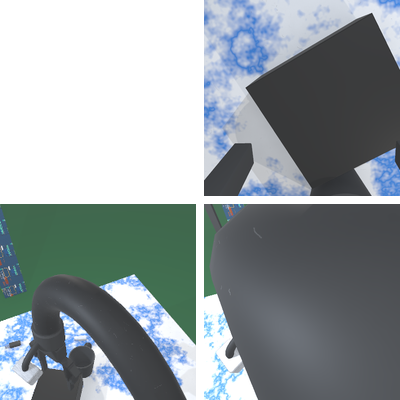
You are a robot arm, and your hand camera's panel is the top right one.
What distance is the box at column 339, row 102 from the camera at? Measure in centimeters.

The depth is 19.4 centimeters.

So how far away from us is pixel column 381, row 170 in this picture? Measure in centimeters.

That's 28.1 centimeters.

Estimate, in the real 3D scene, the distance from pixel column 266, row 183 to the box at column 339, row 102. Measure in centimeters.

That's roughly 16.0 centimeters.

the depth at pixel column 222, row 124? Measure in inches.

I'd estimate 10.8 inches.

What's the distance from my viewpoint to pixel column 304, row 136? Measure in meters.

Estimated at 0.203 meters.

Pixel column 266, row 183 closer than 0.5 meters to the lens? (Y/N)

Y

